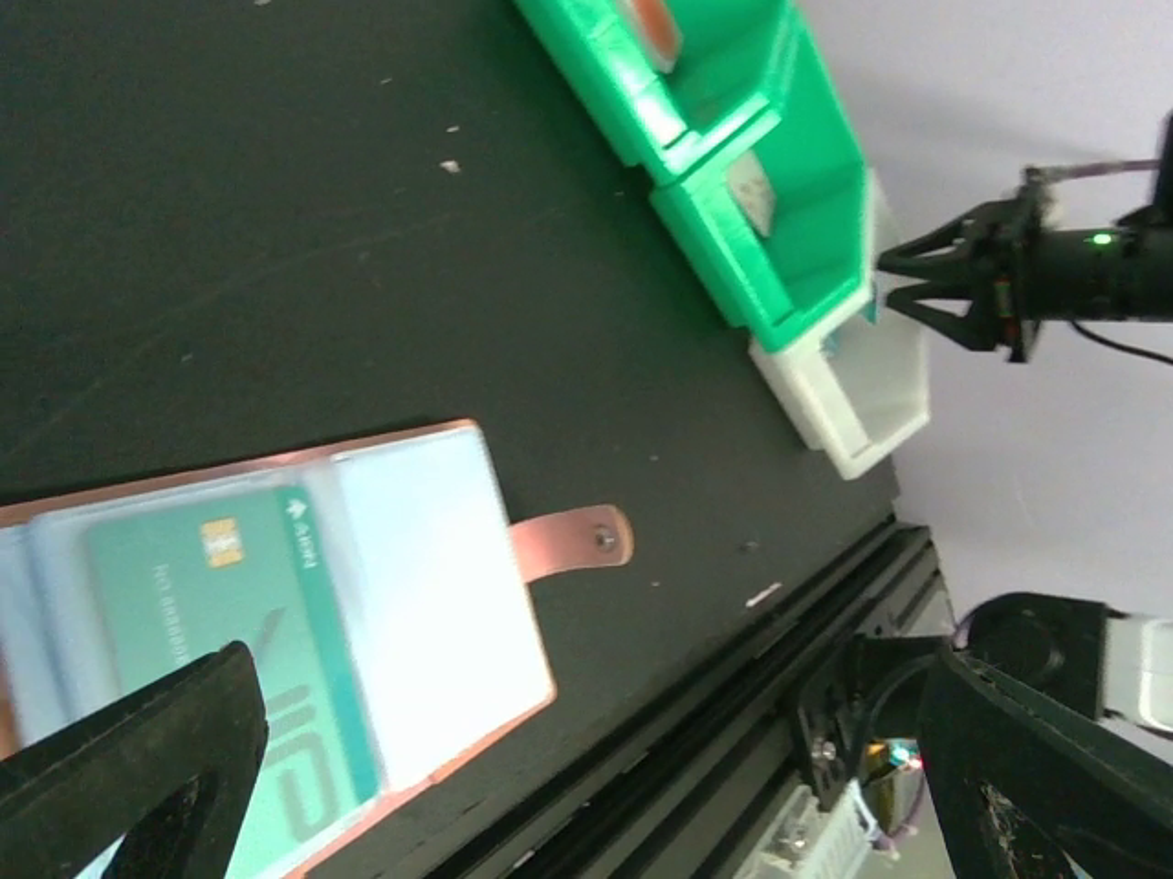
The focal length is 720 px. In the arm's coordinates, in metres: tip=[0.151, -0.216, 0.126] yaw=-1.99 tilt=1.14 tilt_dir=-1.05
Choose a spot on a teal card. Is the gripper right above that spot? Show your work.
Teal card: pixel (176, 590)
Going straight down, the gripper lands at: (186, 701)
Error right in the image ≈ -0.012 m
Error up in the image ≈ 0.023 m
Image right, in the arm's axes = (cos(yaw), sin(yaw)) = (cos(-1.99), sin(-1.99)) = (-0.407, -0.913)
Image up, in the arm's axes = (-sin(yaw), cos(yaw)) = (0.913, -0.407)
Move = error right × image right + error up × image up = -0.012 × (-0.407, -0.913) + 0.023 × (0.913, -0.407) = (0.026, 0.002) m
Goal = tip + move = (0.151, -0.216) + (0.026, 0.002) = (0.177, -0.214) m
Distance to move = √(0.026² + 0.002²) = 0.026 m
Lined up (within 0.02 m)? 0.026 ≥ 0.02, so no
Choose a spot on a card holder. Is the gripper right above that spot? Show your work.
Card holder: pixel (442, 586)
Going straight down, the gripper lands at: (186, 701)
Error right in the image ≈ 0.062 m
Error up in the image ≈ 0.035 m
Image right, in the arm's axes = (cos(yaw), sin(yaw)) = (cos(-1.99), sin(-1.99)) = (-0.407, -0.913)
Image up, in the arm's axes = (-sin(yaw), cos(yaw)) = (0.913, -0.407)
Move = error right × image right + error up × image up = 0.062 × (-0.407, -0.913) + 0.035 × (0.913, -0.407) = (0.007, -0.071) m
Goal = tip + move = (0.151, -0.216) + (0.007, -0.071) = (0.158, -0.287) m
Distance to move = √(0.007² + (-0.071)²) = 0.071 m
Lined up (within 0.02 m)? 0.071 ≥ 0.02, so no
